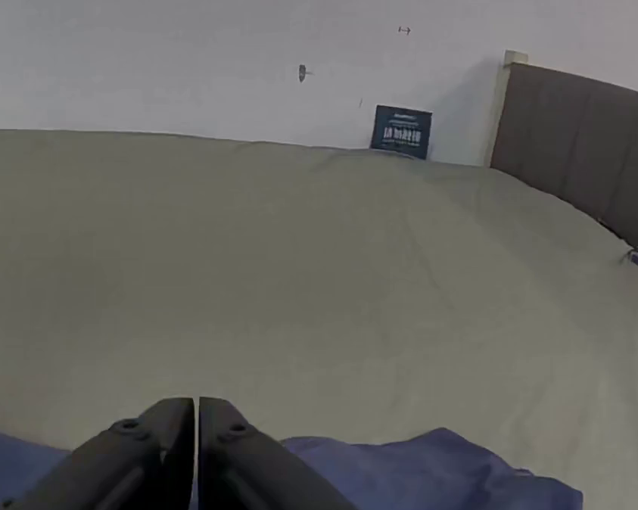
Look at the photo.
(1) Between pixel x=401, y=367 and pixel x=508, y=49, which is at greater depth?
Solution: Pixel x=508, y=49.
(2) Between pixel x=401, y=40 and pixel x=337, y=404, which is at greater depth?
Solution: Pixel x=401, y=40.
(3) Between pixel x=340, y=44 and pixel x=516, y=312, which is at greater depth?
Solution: Pixel x=340, y=44.
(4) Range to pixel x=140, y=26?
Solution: About 88.4 cm.
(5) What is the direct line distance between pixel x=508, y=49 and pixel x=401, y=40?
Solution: About 36.7 cm.
